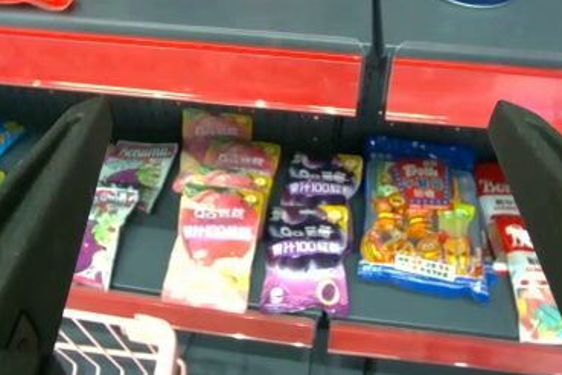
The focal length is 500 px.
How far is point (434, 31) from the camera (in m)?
0.340
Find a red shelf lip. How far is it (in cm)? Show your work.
Pixel: (282, 78)
Edges: (67, 88), (71, 32)
Span in pixels = √((71 − 67)² + (88 − 32)²) = 56 px
Real span ≈ 4.0 cm
Depth = focal length × real span ÷ span in pixels = 500 × 4.0 ÷ 56 = 35.7 cm
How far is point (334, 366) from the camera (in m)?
0.688
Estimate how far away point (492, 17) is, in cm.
35.3
